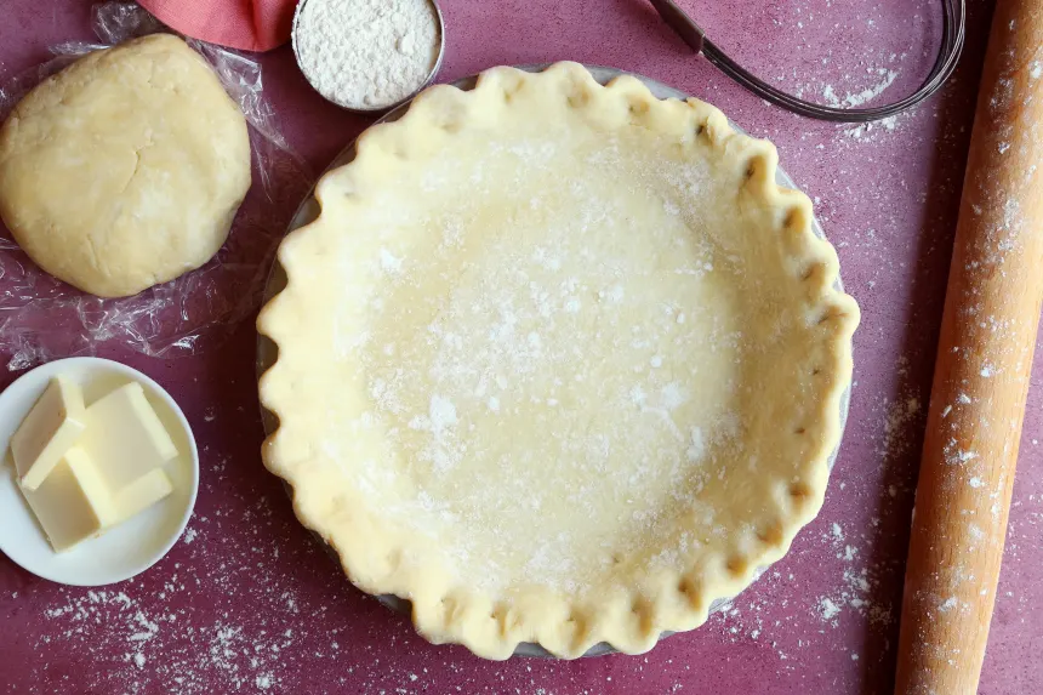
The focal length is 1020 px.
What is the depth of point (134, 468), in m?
0.428
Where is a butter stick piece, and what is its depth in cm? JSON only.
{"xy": [47, 432], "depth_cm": 42.5}
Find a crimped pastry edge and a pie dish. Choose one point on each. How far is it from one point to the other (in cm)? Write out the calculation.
Crimped pastry edge: at (665, 587), depth ~ 40.9 cm
Pie dish: at (554, 364), depth ~ 42.8 cm
Gap across the image ~ 9.9 cm
Depth gap = 42.8 - 40.9 = 1.9 cm
Straight-line distance = sqrt(gap across the image**2 + depth gap**2) = sqrt(9.9**2 + 1.9**2) = 10.1 cm
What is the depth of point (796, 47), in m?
0.462
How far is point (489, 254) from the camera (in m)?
0.428
